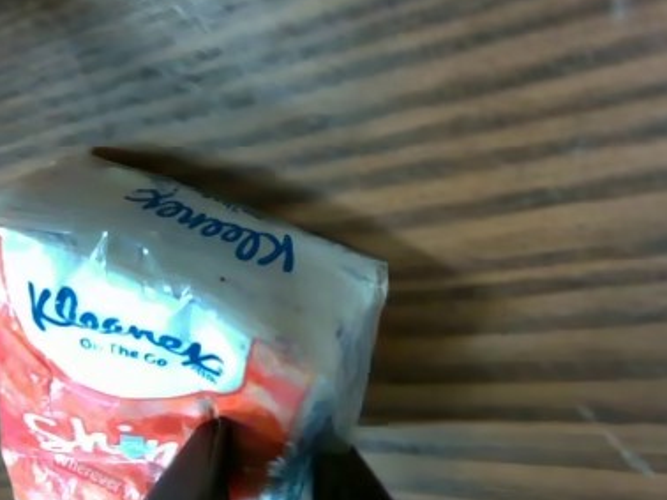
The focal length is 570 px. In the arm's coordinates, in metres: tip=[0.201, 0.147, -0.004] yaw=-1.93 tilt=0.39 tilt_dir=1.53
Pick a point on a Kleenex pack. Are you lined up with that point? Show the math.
Kleenex pack: at (161, 336)
Going straight down, the gripper lands at: (268, 448)
Gap right in the picture: about -0.012 m
Gap up in the picture: about 0.027 m
Picture right, in the arm's axes = (cos(yaw), sin(yaw)) = (cos(-1.93), sin(-1.93)) = (-0.352, -0.936)
Picture up, in the arm's axes = (-sin(yaw), cos(yaw)) = (0.936, -0.352)
Move = gap right * picture right + gap up * picture up = -0.012 * (-0.352, -0.936) + 0.027 * (0.936, -0.352) = (0.029, 0.002) m
New position = tip + move = (0.201, 0.147) + (0.029, 0.002) = (0.230, 0.149) m
Length of the move = sqrt(0.029^2 + 0.002^2) = 0.029 m
Lined up (within 0.02 m)? 0.029 >= 0.02, so no
